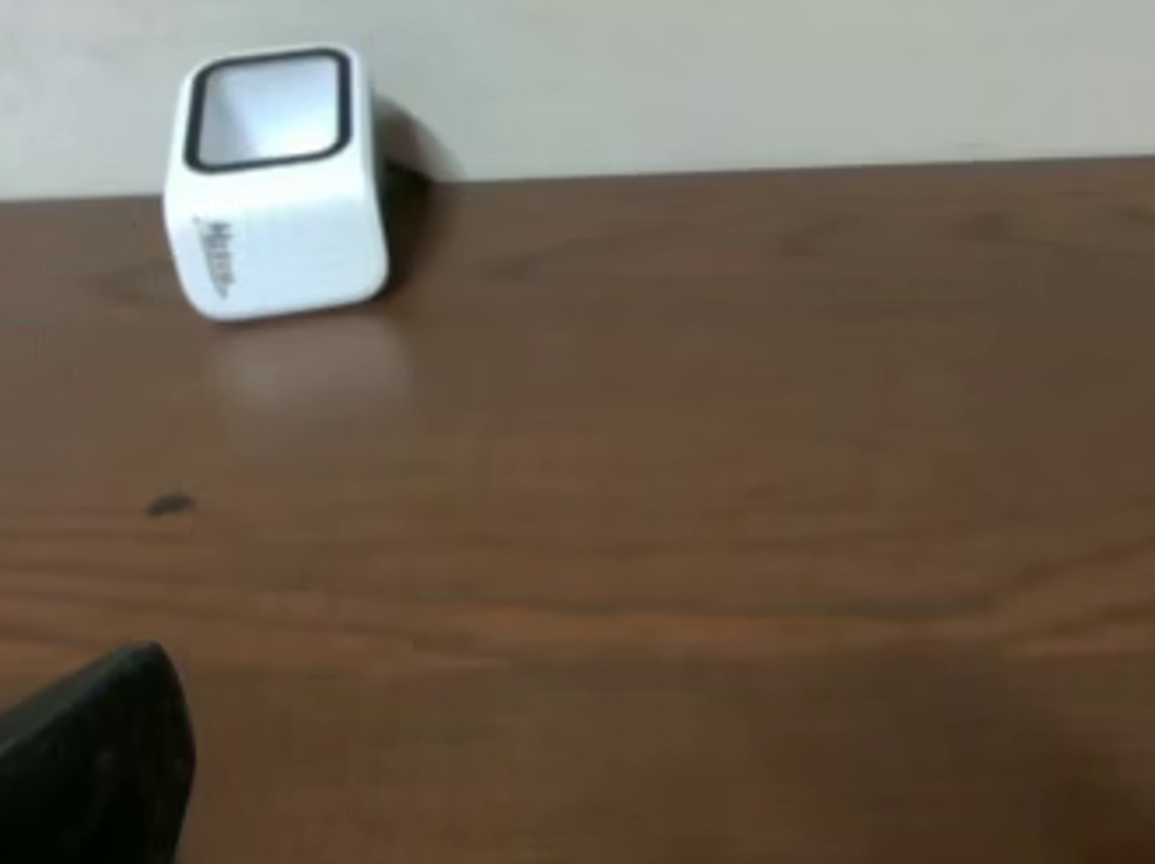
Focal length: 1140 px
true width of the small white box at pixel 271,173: 8.7 cm
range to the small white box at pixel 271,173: 47.1 cm
